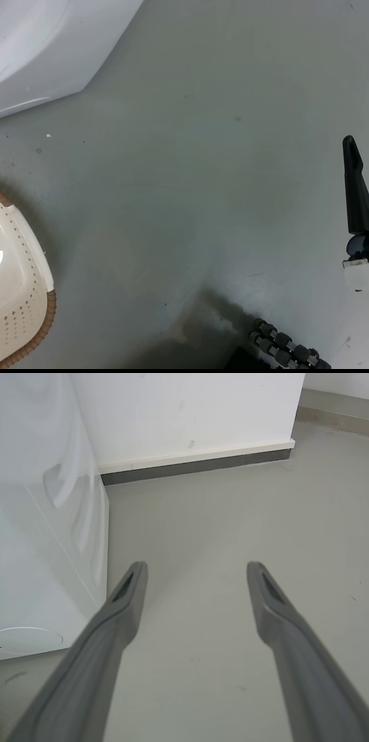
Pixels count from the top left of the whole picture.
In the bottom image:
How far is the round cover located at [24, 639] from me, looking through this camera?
0.44 meters

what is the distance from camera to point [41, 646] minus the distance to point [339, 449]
-0.52 meters

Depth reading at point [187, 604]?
0.58 meters

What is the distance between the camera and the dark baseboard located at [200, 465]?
0.91 meters

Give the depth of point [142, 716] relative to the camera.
0.44 meters

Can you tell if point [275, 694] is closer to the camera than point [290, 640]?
No

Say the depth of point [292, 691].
0.07 meters

